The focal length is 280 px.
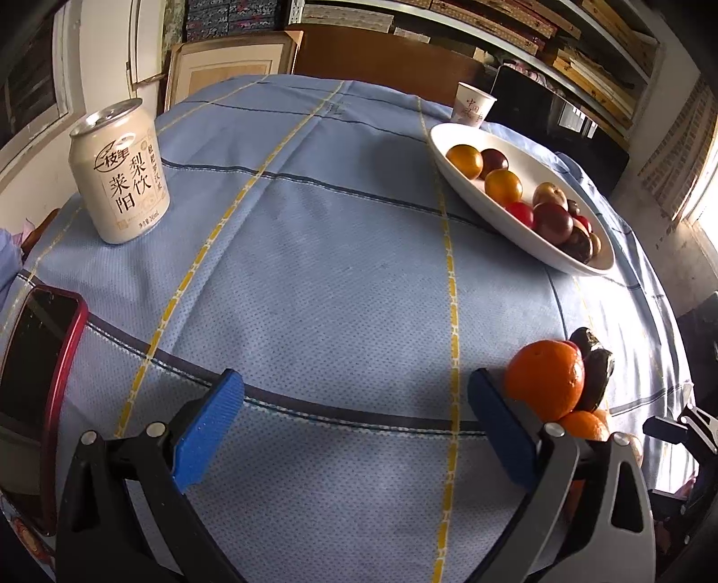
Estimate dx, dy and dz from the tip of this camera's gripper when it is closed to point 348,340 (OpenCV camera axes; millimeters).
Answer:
(-3, -12, 9)

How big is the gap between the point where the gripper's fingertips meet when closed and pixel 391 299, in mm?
48

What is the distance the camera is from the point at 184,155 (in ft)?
0.69

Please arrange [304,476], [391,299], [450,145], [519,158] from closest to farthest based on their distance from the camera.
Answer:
[304,476], [391,299], [450,145], [519,158]

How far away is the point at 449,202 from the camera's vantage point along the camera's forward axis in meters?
0.23

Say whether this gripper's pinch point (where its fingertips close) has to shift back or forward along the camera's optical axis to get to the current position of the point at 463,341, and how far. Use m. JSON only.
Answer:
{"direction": "forward", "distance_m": 0.020}

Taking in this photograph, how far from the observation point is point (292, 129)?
266 mm

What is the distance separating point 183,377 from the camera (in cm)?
11.0

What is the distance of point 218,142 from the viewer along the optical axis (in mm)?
230

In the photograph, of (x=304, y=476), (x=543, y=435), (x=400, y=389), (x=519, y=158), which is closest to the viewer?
(x=543, y=435)

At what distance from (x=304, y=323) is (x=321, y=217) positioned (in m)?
0.08

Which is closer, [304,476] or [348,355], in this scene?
[304,476]

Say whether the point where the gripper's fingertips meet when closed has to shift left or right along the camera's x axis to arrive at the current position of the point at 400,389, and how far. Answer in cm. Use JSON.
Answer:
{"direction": "right", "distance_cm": 2.2}

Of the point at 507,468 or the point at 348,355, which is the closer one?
the point at 507,468

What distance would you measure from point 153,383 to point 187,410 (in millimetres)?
49

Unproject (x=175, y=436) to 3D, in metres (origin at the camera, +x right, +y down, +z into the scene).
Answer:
(-0.055, 0.043, 0.063)

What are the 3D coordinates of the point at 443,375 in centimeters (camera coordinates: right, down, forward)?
(4.6, 4.2, 13.7)

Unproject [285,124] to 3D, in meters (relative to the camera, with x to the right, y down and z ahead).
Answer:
(-0.082, -0.201, 0.273)

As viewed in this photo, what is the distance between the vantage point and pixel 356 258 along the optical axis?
0.17 m

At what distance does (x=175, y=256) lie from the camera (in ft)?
0.48

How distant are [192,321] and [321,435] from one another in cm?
8.7

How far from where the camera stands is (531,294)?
186 mm

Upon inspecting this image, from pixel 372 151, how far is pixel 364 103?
0.20m

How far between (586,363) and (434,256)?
0.408 feet

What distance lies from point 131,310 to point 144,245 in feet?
0.17

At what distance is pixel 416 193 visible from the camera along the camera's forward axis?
0.23 m

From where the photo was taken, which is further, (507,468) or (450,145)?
(450,145)
